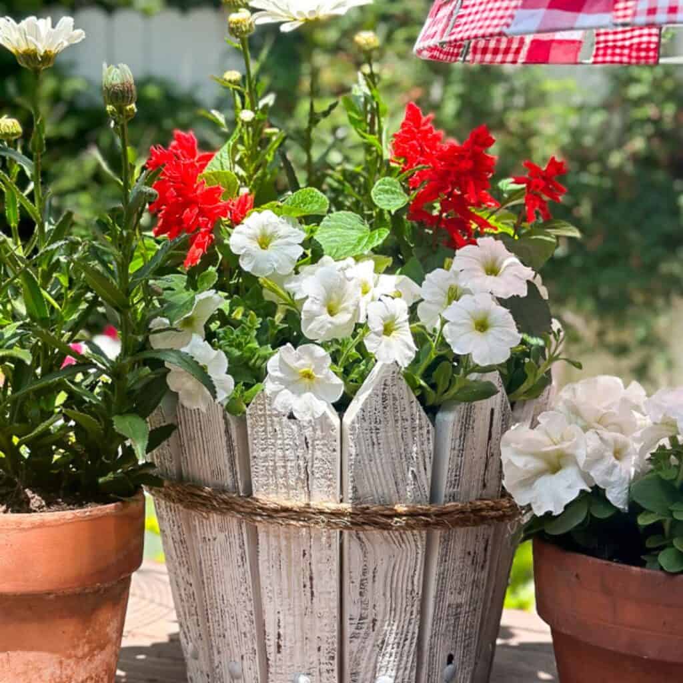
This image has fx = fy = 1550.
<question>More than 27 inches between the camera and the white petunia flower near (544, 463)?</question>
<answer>Yes.</answer>
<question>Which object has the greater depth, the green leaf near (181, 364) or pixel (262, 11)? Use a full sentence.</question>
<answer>Depth comparison of the green leaf near (181, 364) and pixel (262, 11): the farther is pixel (262, 11).</answer>
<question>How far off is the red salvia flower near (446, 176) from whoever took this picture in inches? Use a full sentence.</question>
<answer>Looking through the camera, the red salvia flower near (446, 176) is about 41.4 inches away.</answer>
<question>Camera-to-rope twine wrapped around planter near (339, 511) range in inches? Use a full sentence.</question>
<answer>The camera sees the rope twine wrapped around planter near (339, 511) at a depth of 39.5 inches.</answer>
